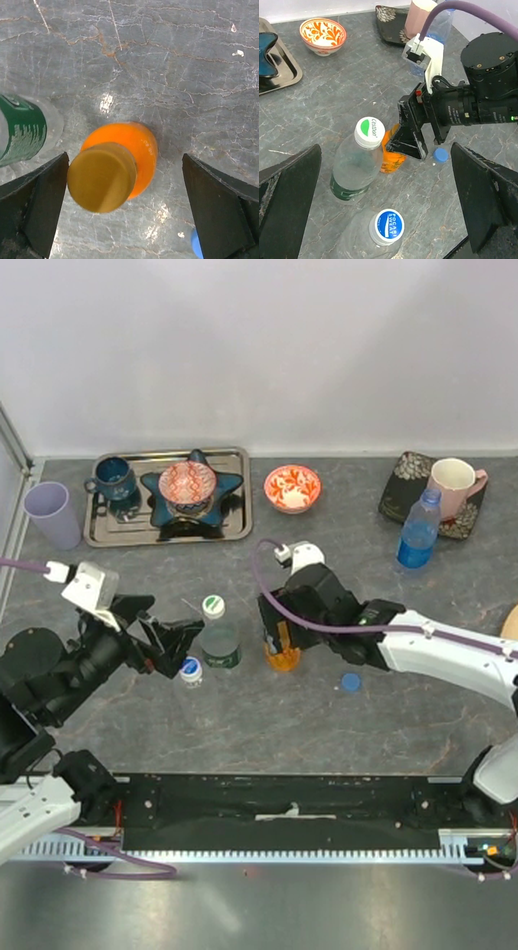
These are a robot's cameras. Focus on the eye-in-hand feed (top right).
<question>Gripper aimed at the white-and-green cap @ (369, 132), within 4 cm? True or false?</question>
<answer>False.</answer>
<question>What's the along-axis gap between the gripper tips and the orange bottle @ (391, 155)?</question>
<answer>Estimated 13.1 cm.</answer>
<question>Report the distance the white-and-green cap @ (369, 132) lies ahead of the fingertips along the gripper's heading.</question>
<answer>Looks like 6.3 cm.</answer>
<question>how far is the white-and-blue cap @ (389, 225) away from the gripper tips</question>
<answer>9.9 cm away.</answer>
